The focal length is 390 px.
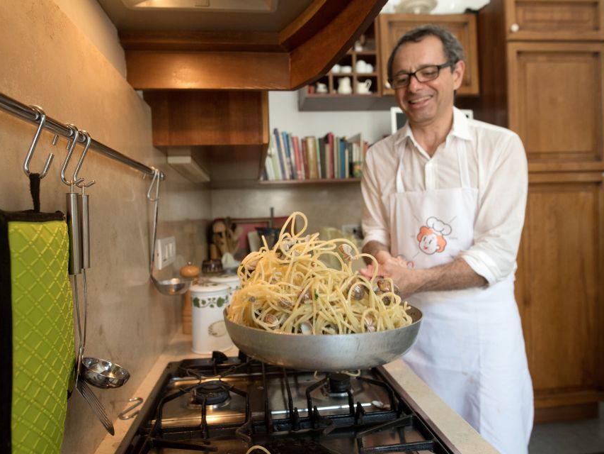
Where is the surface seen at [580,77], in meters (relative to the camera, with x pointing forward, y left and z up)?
(2.20, -1.54, 0.82)

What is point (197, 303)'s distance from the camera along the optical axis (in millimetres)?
1060

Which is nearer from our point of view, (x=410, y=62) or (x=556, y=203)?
(x=410, y=62)

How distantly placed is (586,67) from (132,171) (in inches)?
97.8

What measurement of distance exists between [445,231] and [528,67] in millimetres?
1431

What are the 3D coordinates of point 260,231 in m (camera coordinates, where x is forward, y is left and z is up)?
(2.21, 0.23, -0.03)

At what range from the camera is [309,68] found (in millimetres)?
809

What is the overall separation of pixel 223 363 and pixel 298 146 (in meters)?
1.64

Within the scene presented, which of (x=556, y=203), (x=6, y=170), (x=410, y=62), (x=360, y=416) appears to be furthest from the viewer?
(x=556, y=203)

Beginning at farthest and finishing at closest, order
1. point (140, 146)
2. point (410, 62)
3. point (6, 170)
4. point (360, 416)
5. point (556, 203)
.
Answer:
point (556, 203), point (410, 62), point (140, 146), point (360, 416), point (6, 170)

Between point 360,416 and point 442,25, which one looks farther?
point 442,25

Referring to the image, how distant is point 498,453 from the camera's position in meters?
0.55

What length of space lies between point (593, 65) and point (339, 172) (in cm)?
149

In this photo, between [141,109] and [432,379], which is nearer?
[141,109]

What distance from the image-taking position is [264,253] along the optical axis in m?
0.70

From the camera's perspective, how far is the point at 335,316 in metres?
0.57

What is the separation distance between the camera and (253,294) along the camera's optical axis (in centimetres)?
60

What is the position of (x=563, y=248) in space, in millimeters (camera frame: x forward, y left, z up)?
(2214, -1455, -120)

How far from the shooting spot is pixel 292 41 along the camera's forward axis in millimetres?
815

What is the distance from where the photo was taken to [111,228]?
0.68 meters

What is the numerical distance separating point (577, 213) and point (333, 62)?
2.10 m

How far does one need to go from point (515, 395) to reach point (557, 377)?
4.21 feet

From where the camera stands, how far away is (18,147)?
15.6 inches
